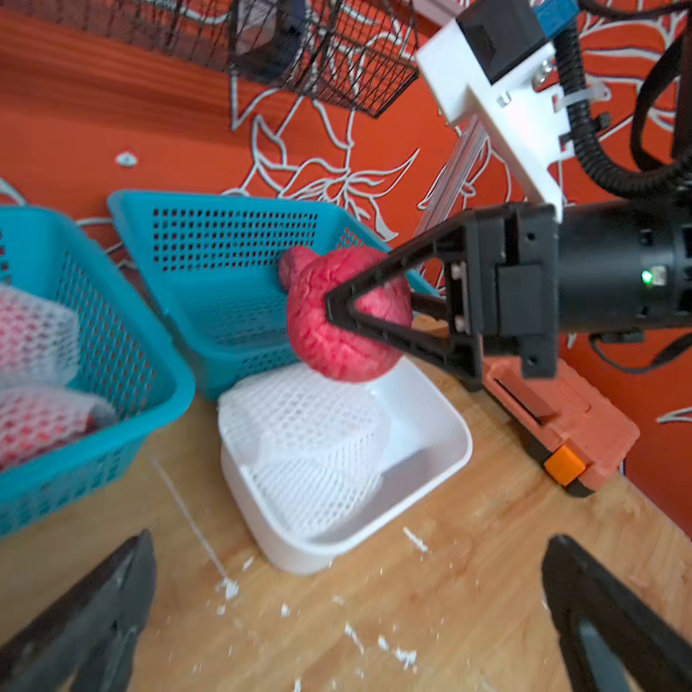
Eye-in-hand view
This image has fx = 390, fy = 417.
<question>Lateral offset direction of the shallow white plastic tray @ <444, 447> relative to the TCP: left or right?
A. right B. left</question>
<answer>A. right</answer>
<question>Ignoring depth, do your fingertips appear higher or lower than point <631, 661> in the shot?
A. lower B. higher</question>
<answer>B. higher</answer>
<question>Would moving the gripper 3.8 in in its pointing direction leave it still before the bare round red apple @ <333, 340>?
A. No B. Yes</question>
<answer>B. Yes</answer>
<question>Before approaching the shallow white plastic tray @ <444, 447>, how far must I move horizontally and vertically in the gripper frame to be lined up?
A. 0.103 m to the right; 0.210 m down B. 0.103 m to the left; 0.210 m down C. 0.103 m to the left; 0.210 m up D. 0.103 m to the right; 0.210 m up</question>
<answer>A. 0.103 m to the right; 0.210 m down</answer>
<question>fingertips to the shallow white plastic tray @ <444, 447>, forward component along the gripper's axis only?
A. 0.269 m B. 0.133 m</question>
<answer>A. 0.269 m</answer>
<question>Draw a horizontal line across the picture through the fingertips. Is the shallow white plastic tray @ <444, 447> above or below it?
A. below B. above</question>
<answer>B. above</answer>
